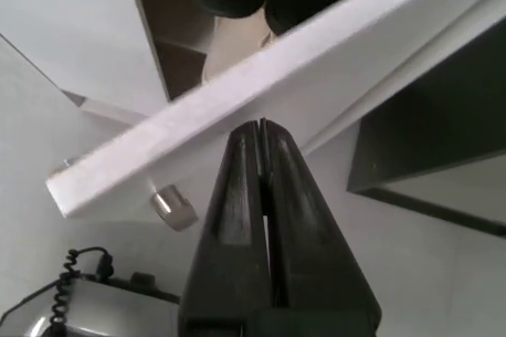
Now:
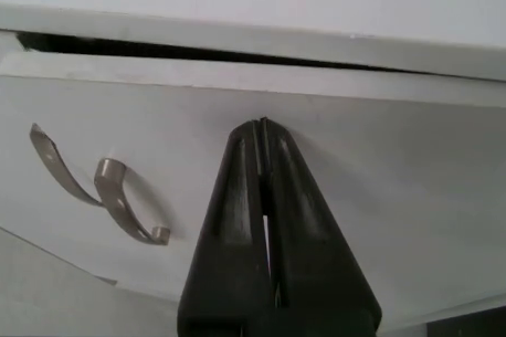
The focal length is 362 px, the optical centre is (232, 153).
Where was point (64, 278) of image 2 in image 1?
[30, 89]
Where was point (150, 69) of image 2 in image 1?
out of view
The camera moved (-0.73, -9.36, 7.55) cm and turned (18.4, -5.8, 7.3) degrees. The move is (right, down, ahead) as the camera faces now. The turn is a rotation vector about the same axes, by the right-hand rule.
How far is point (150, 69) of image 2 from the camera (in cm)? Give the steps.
In image 1: out of view, so can't triangulate
Depth ≈ 14.8 cm
